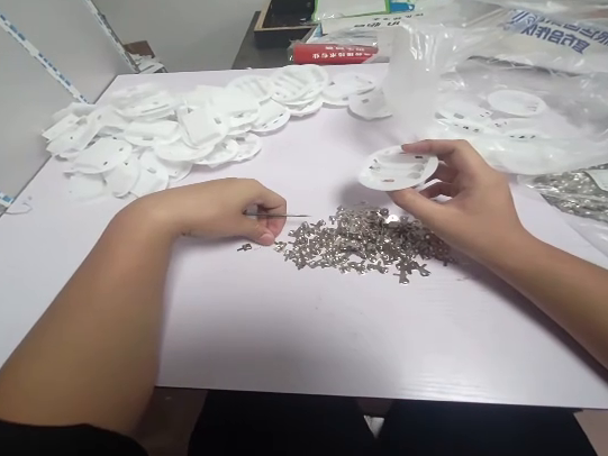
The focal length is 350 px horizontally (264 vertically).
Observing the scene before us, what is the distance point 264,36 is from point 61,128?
2.199ft

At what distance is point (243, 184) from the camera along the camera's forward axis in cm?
29.9

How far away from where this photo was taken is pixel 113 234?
0.846 ft

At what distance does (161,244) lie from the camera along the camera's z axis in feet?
0.867

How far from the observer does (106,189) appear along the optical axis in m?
0.413

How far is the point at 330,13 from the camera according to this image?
79.6 cm

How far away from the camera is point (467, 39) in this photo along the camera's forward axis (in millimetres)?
403

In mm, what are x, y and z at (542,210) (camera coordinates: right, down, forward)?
(239, -26, 365)

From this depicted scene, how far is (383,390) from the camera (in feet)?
0.933

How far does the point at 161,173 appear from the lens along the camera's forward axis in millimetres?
400

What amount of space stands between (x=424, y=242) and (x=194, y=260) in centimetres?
22.3

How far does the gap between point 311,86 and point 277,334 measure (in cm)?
38.5

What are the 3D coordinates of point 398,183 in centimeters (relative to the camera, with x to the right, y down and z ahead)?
(7.7, -4.9, 28.7)

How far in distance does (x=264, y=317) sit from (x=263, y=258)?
0.230 feet

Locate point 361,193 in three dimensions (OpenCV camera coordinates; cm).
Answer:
(6.3, -5.2, 38.9)

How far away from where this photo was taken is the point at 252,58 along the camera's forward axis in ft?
2.704
